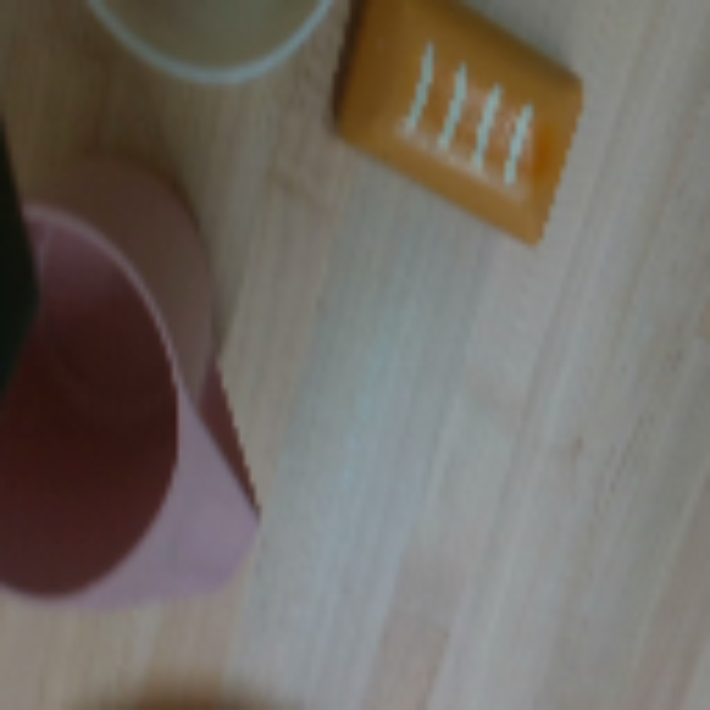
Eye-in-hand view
what depth is the surface at (579,363) at
Answer: 27.2 cm
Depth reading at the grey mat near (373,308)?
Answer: I don't see a grey mat.
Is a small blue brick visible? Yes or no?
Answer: No
How much distance separates the camera from the orange block near (463,113)?
Answer: 23.5 cm
Camera-to-surface at (657,58) range?
Answer: 25.2 cm
